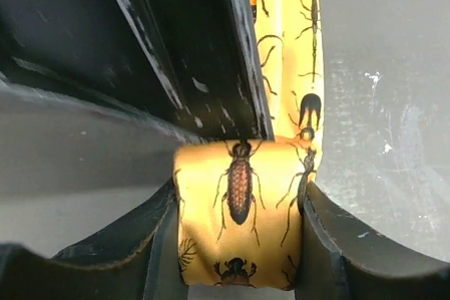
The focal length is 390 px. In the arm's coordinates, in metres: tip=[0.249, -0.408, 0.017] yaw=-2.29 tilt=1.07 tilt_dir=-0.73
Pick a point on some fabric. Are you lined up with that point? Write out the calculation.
Fabric: at (239, 187)
Spot straight below the gripper: (241, 178)
Error right in the image ≈ 0.000 m
Error up in the image ≈ -0.006 m
Image right, in the arm's axes = (cos(yaw), sin(yaw)) = (cos(-2.29), sin(-2.29)) = (-0.659, -0.752)
Image up, in the arm's axes = (-sin(yaw), cos(yaw)) = (0.752, -0.659)
Move = error right * image right + error up * image up = 0.000 * (-0.659, -0.752) + (-0.006) * (0.752, -0.659) = (-0.005, 0.004) m
Goal = tip + move = (0.249, -0.408) + (-0.005, 0.004) = (0.244, -0.404) m
Length of the move = sqrt((-0.005)^2 + 0.004^2) = 0.006 m
Lined up (within 0.02 m)? 0.006 < 0.02, so yes
